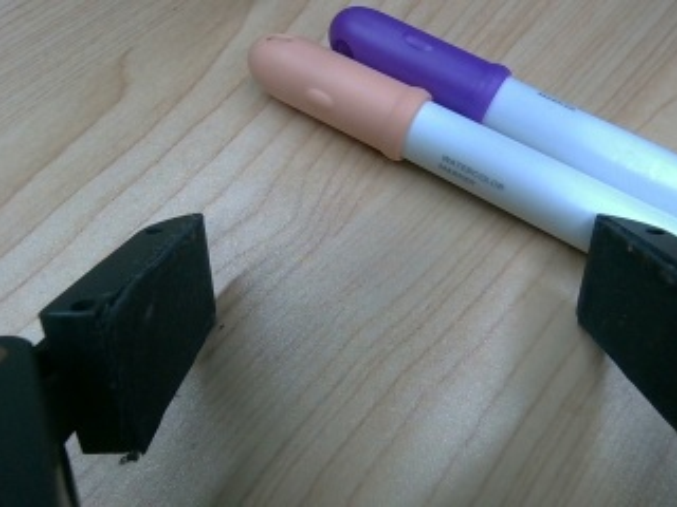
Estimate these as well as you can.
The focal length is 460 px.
[INFO] point (218, 393) depth: 9 cm
[INFO] farther from viewpoint point (335, 451) vs point (426, 60): point (426, 60)
[INFO] point (324, 402) depth estimate: 9 cm
[INFO] depth to point (496, 427): 9 cm
[INFO] distance camera to point (271, 252): 11 cm
[INFO] point (659, 161) camera depth: 10 cm
[INFO] spatial distance point (271, 252) to point (426, 60): 6 cm
